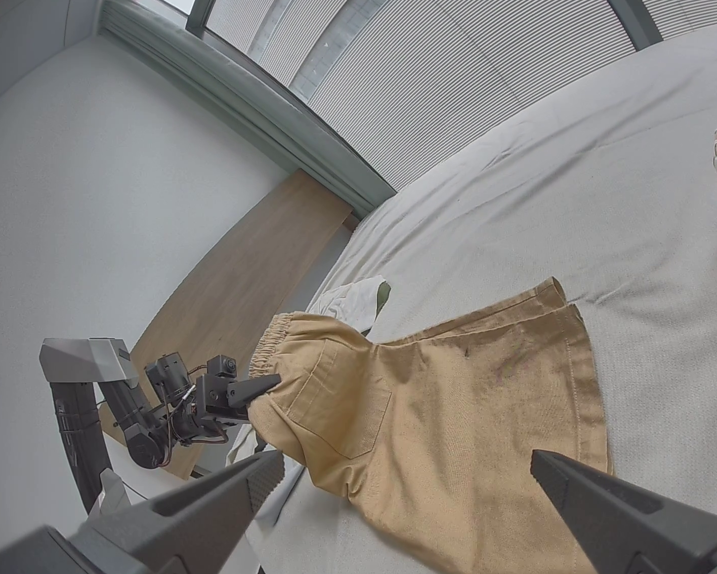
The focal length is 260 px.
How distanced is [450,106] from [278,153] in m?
0.923

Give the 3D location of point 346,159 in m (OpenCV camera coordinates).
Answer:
(-0.076, -0.649, 1.307)

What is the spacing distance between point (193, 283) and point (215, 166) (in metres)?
0.666

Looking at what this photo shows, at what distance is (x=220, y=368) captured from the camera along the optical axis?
326mm

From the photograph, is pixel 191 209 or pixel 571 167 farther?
pixel 191 209

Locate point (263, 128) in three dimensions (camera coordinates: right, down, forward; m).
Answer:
(-0.522, -0.837, 1.294)

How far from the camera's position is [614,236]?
0.199 m

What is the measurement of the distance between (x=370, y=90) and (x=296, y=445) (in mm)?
1385

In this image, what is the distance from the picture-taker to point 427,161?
1.235m

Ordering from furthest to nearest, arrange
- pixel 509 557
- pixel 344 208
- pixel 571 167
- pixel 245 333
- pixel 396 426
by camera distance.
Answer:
pixel 344 208, pixel 245 333, pixel 571 167, pixel 396 426, pixel 509 557

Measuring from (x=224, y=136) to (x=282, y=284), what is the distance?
96.0 centimetres

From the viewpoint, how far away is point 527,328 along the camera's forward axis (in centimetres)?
21.7

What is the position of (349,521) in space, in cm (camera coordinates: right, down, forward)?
(-2.3, 27.9, 24.5)

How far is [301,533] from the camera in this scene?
288mm

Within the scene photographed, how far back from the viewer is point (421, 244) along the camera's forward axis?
0.602 meters

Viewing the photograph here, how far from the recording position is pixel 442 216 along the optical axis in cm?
61.0

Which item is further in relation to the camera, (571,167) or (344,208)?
(344,208)

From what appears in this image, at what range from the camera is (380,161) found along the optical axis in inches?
53.16

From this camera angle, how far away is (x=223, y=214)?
1212mm

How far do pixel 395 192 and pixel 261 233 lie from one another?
70.0 cm

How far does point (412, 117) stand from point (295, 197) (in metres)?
0.697

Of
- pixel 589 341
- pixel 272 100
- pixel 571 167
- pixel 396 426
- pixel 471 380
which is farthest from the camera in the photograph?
pixel 272 100
